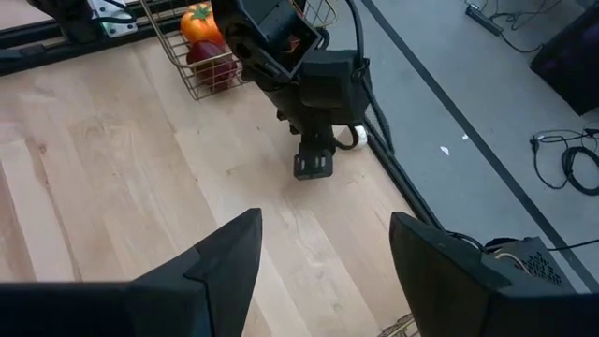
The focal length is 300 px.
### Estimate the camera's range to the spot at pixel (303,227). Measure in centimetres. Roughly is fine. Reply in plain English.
The estimated depth of the spot at pixel (303,227) from the camera is 48 centimetres.

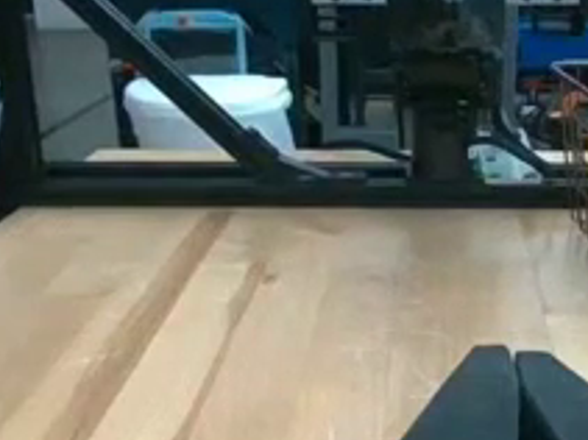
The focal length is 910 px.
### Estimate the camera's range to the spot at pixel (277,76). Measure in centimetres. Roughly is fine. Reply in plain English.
The estimated depth of the spot at pixel (277,76) from the camera is 285 centimetres.

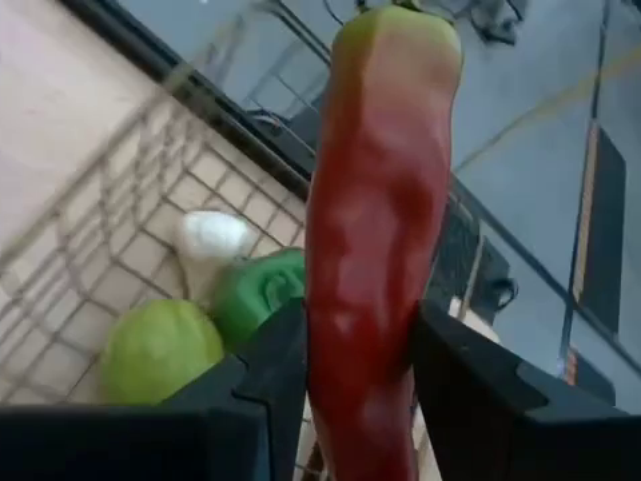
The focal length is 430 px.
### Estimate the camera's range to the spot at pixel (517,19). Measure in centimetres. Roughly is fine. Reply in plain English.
The estimated depth of the spot at pixel (517,19) from the camera is 250 centimetres.

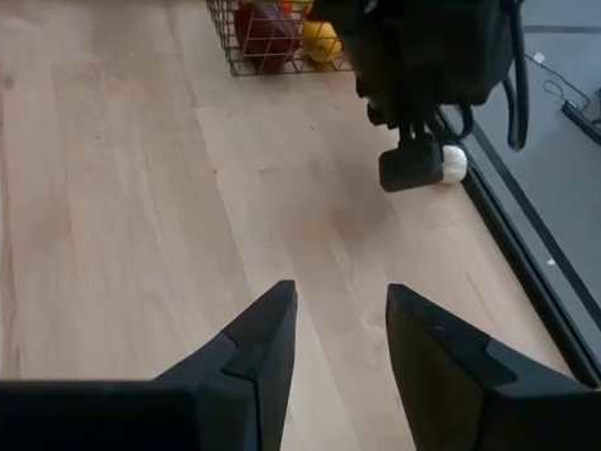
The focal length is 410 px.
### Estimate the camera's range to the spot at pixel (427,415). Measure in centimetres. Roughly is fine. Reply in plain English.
The estimated depth of the spot at pixel (427,415) from the camera is 8 centimetres.

